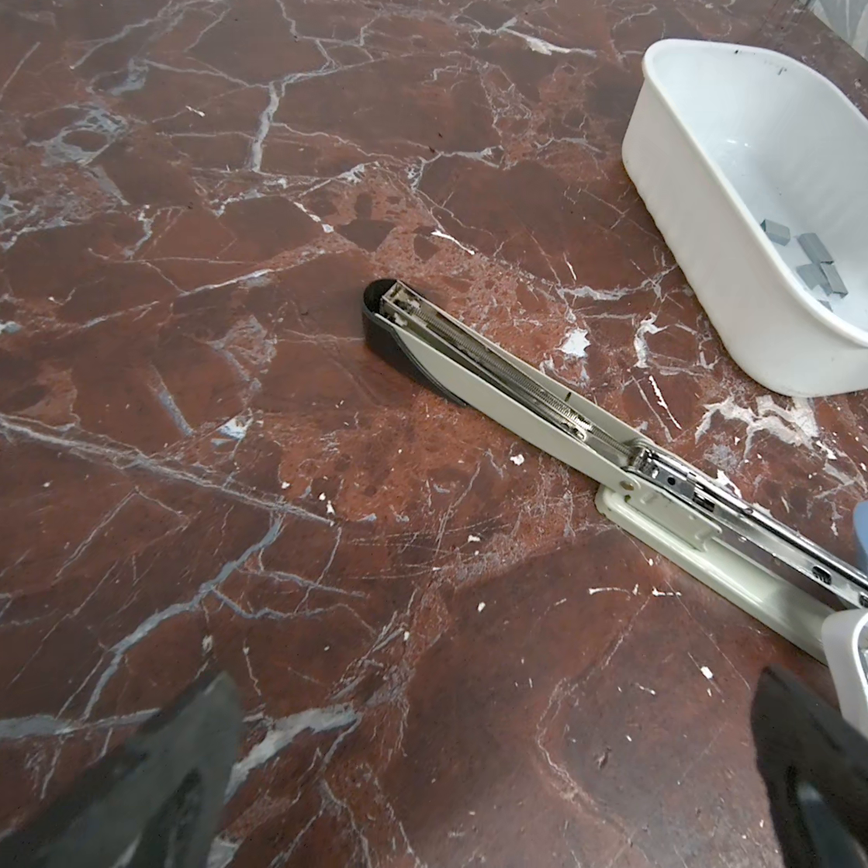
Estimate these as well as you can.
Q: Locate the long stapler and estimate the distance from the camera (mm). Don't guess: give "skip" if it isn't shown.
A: <518, 388>, 236 mm
